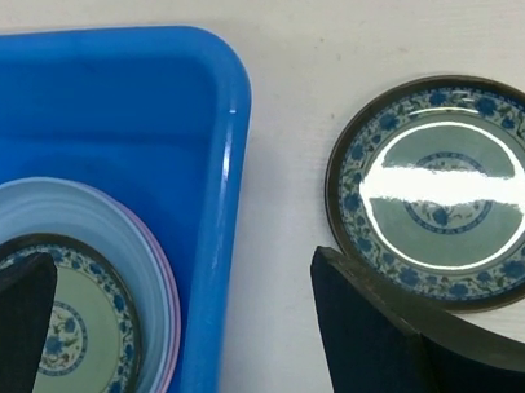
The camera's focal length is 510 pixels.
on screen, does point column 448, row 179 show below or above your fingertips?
above
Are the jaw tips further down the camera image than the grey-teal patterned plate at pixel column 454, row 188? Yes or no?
yes
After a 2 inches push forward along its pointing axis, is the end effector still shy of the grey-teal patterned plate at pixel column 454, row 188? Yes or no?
yes
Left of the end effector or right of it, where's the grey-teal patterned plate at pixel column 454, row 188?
right
